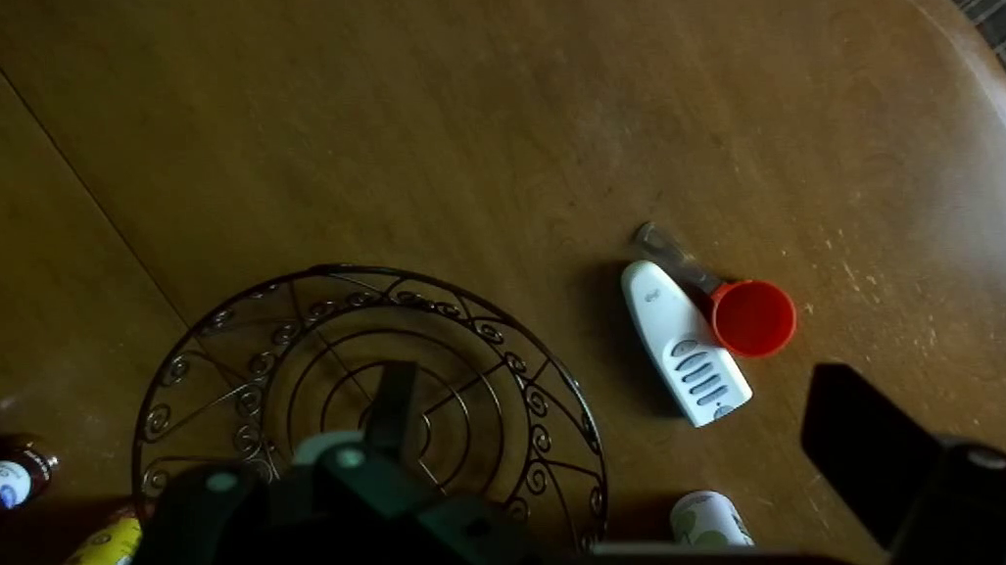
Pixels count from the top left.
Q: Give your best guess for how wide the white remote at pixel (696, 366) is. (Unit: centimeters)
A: It measures about 4 centimeters.
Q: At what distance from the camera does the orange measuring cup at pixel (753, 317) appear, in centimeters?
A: Around 49 centimeters.
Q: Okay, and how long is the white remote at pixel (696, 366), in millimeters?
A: That's around 132 millimeters.
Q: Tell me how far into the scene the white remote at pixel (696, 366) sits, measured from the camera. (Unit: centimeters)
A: 51 centimeters, roughly.
